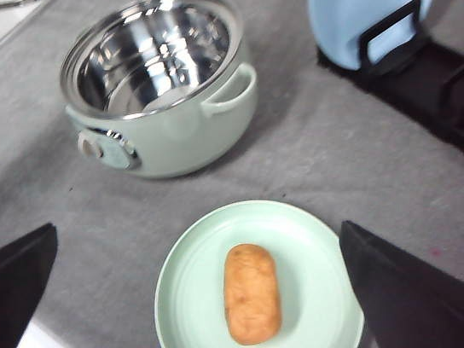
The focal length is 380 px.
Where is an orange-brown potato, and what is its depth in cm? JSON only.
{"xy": [252, 292], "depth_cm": 35.0}
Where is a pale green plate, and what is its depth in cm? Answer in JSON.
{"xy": [191, 298], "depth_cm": 40.6}
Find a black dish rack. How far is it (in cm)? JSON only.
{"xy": [421, 84], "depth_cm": 49.9}
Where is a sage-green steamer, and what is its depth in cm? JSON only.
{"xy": [166, 76], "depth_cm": 59.4}
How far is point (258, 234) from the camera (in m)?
0.429
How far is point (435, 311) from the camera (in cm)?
7.8
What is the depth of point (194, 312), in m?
0.397
